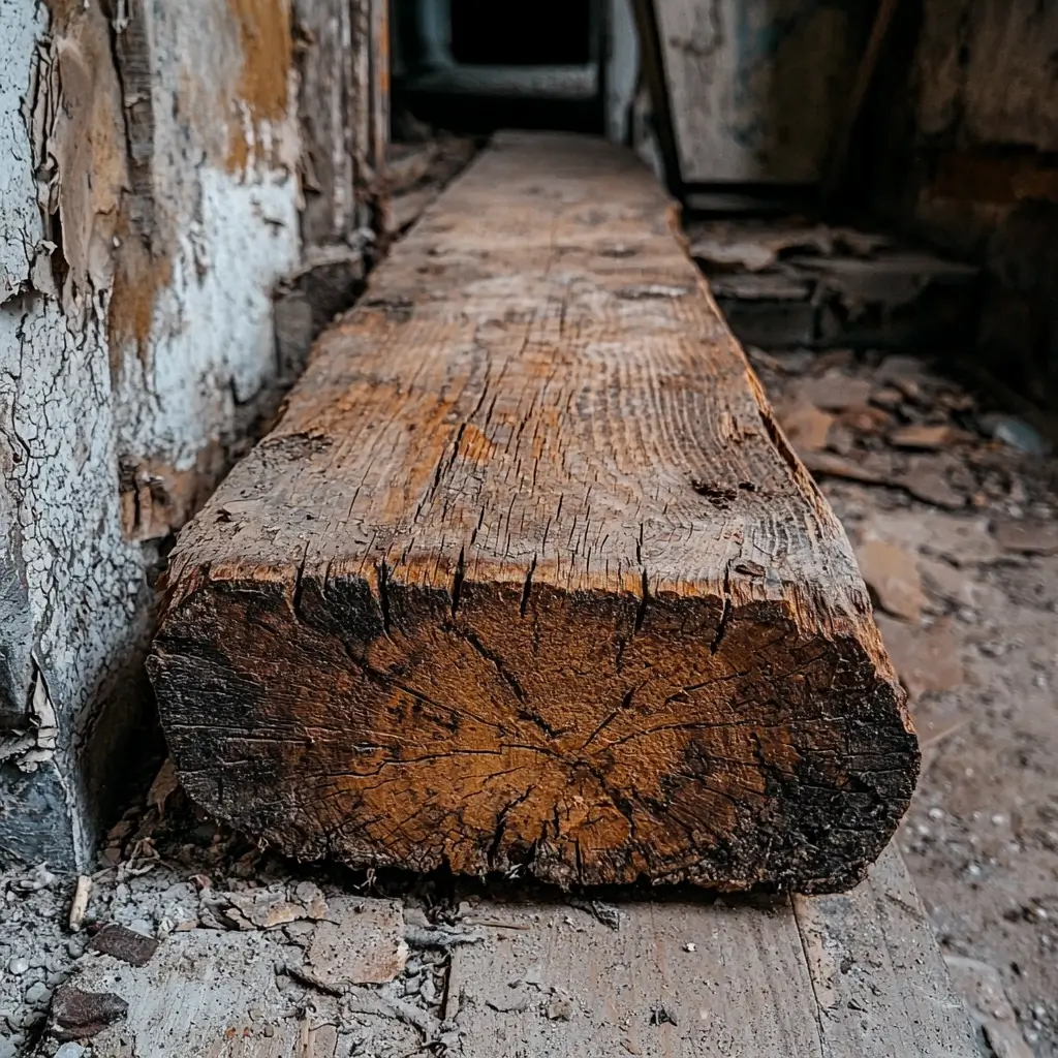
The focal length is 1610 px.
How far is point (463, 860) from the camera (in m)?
0.536
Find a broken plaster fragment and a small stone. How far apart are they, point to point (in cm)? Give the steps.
Broken plaster fragment: at (360, 942), depth ≈ 52.6 cm
Small stone: at (85, 1013), depth ≈ 49.9 cm
Offset across the image ≈ 8.4 cm
Depth offset = 52.6 - 49.9 = 2.7 cm
Straight-line distance = sqrt(offset across the image^2 + depth offset^2) = sqrt(8.4^2 + 2.7^2) = 8.8 cm
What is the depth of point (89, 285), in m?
0.574
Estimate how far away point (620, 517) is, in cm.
52.7
